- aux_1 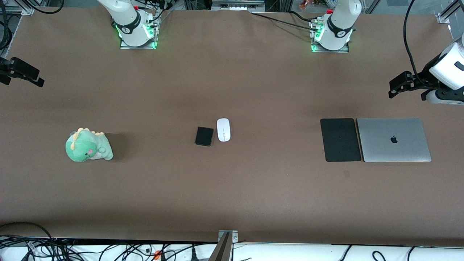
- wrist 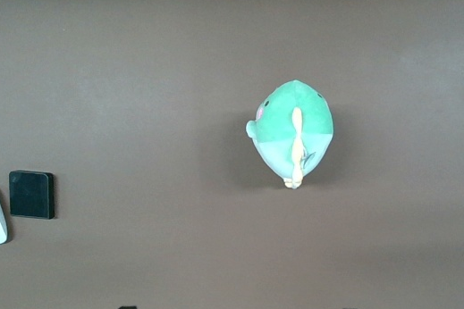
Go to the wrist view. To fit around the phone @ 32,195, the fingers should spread 8.0 cm.
